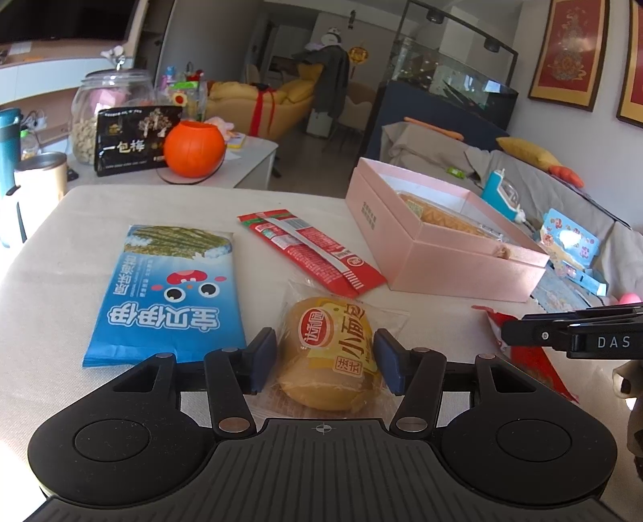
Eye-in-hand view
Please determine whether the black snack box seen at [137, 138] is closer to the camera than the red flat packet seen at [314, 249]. No
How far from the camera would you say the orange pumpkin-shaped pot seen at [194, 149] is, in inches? Approximately 23.1 in
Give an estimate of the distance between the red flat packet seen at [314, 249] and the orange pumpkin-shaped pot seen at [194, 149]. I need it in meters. Approximately 0.493 m
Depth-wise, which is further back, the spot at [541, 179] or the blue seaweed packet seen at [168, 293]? The spot at [541, 179]
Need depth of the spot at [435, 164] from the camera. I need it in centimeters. Approximately 164.2 cm
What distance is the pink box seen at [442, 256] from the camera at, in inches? Approximately 9.4 in
